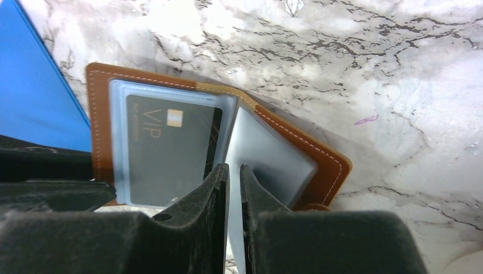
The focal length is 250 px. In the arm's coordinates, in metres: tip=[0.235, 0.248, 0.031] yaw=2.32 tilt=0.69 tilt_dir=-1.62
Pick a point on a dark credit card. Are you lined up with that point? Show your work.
Dark credit card: pixel (168, 154)
Spot straight below the gripper: (247, 158)
Error right in the picture ≈ -0.041 m
Error up in the picture ≈ 0.006 m
Picture right, in the arm's axes = (cos(yaw), sin(yaw)) = (cos(2.32), sin(2.32)) = (-0.681, 0.732)
Picture up, in the arm's axes = (-sin(yaw), cos(yaw)) = (-0.732, -0.681)
Move = error right * picture right + error up * picture up = -0.041 * (-0.681, 0.732) + 0.006 * (-0.732, -0.681) = (0.024, -0.034) m
Goal = tip + move = (0.235, 0.248) + (0.024, -0.034) = (0.259, 0.214) m
Distance to move = sqrt(0.024^2 + (-0.034)^2) = 0.042 m
Lined up (within 0.02 m)? 0.042 >= 0.02, so no
